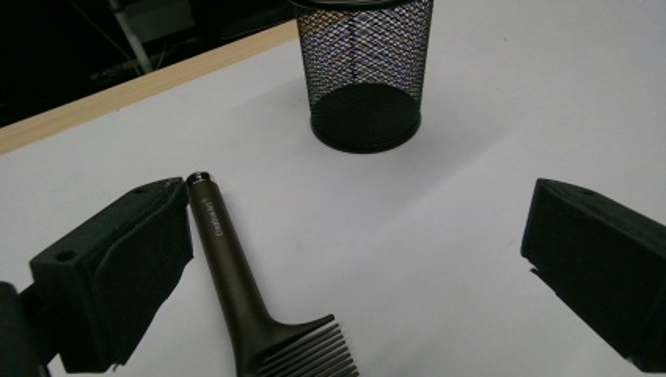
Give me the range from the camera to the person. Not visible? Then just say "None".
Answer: None
Locate the comb and estimate the distance from the camera (millimetres). Not visible? Then just say "None".
Answer: (x=242, y=302), 155 mm
Distance from camera to the spot at pixel (x=266, y=93): does it exceed 700 mm?
Answer: no
For this image, is the spot at pixel (x=365, y=231) less than 380 mm away from the camera?
Answer: yes
